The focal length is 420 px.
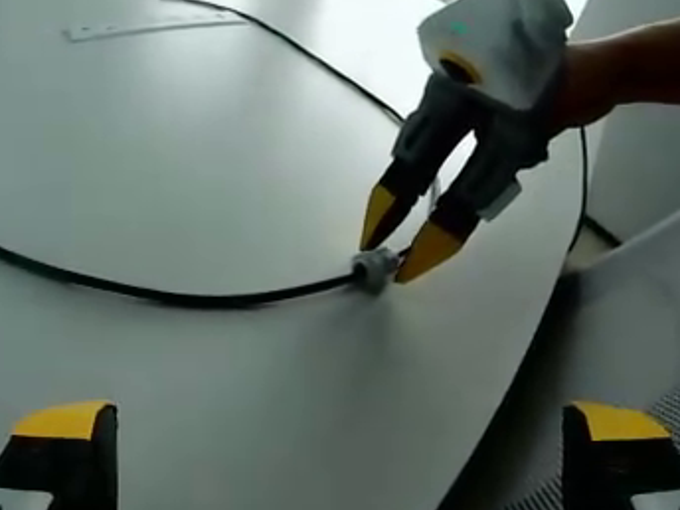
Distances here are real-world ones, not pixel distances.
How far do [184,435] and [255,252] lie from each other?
12.8 cm

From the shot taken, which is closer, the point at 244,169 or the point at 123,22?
the point at 244,169

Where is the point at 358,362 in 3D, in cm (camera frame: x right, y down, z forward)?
(1.1, 6.1, 23.0)

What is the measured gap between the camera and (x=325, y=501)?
169 millimetres

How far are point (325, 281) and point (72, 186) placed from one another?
0.612ft

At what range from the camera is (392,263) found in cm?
27.0

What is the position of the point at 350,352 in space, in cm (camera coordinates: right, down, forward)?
(0.6, 5.6, 23.3)

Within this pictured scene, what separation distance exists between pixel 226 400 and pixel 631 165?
2608 millimetres

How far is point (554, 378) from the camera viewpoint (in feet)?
0.92

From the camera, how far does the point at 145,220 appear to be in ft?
0.82

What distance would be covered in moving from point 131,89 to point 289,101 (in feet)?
0.56

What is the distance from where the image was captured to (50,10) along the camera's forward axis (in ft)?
1.47

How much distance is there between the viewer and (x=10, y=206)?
8.36 inches

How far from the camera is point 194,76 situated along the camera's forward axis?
407mm

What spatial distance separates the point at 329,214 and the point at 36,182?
22.0 centimetres

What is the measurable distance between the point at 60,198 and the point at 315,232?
182 millimetres

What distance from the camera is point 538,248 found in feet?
1.25

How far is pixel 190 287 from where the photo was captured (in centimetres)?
22.7

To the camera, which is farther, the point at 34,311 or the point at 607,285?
the point at 607,285

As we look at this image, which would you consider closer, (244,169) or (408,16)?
(244,169)

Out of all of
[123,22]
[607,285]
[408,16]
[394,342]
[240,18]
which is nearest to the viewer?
[394,342]

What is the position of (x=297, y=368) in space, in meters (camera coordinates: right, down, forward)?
(-0.022, 0.060, 0.216)

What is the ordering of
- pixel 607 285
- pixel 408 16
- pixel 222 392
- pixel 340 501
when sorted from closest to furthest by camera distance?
pixel 340 501
pixel 222 392
pixel 607 285
pixel 408 16
